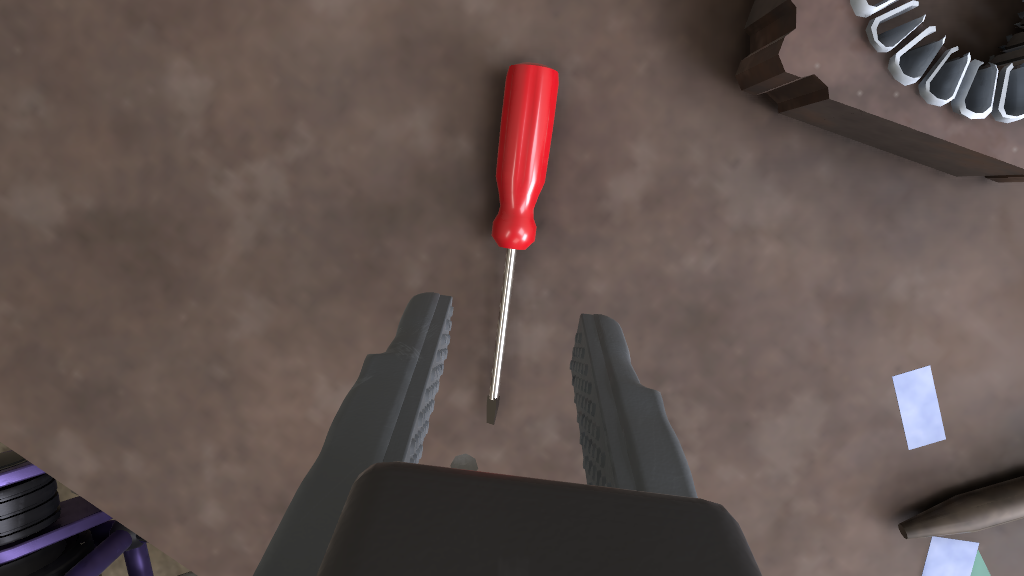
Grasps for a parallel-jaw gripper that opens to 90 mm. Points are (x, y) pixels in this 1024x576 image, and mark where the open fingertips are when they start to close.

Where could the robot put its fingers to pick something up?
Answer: [[462, 215], [567, 219]]

